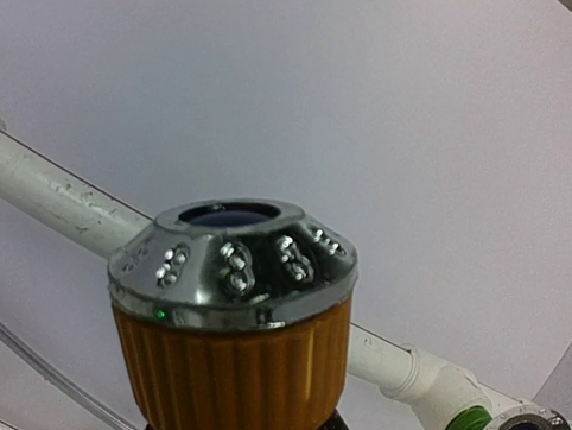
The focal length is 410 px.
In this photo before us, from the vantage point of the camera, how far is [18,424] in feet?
1.311

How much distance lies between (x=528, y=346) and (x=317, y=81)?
1.652 ft

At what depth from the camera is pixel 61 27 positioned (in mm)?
510

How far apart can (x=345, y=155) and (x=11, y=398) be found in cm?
56.1

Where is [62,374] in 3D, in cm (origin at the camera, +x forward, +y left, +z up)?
(55.1, 34.8, -26.1)

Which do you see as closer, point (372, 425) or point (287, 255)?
point (287, 255)

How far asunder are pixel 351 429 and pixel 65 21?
75.4cm

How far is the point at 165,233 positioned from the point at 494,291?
577mm

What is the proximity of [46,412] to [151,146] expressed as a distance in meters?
0.406

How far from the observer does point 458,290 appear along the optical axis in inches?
20.93

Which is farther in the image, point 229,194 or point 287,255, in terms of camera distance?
point 229,194

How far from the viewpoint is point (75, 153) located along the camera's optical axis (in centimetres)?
52.6

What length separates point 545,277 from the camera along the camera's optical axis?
0.528 m

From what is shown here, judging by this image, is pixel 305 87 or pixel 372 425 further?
pixel 372 425

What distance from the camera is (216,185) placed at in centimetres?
52.6

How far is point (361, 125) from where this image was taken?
51.5 centimetres

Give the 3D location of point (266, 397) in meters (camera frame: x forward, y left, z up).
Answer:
(0.057, 0.002, -0.027)

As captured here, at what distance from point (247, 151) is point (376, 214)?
0.186 meters

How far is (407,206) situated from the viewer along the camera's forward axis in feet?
1.716

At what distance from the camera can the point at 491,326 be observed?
53.6 centimetres

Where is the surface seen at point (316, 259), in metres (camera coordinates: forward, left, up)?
(0.060, -0.004, -0.007)
